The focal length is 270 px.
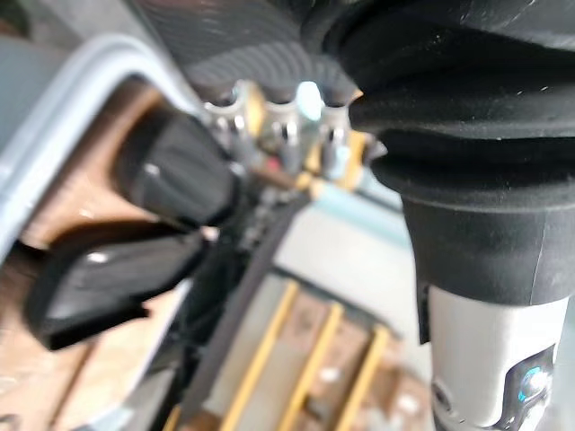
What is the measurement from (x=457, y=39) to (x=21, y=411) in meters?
0.55

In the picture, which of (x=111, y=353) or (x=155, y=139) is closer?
(x=155, y=139)

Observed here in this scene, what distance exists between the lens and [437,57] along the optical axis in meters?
0.09

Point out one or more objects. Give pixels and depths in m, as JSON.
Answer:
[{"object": "housings", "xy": [175, 171], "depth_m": 0.341}]

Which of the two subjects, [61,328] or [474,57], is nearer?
[474,57]

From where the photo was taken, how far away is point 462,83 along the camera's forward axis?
88 millimetres

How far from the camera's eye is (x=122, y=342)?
1.533 ft

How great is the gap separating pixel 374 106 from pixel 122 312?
16.67 inches

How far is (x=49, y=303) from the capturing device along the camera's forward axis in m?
0.27

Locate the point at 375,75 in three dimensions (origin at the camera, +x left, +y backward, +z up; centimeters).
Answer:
(-2.5, -8.4, 4.6)

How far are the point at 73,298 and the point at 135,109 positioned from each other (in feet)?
0.69

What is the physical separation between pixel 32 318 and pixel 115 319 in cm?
10.0

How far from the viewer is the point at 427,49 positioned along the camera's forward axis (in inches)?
3.63

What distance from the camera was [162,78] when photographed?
298mm

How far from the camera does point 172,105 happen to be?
309 millimetres

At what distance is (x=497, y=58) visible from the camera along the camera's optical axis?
8.7 centimetres

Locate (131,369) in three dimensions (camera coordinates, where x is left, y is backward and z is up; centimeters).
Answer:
(31.4, -52.3, -27.7)

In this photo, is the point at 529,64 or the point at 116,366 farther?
the point at 116,366
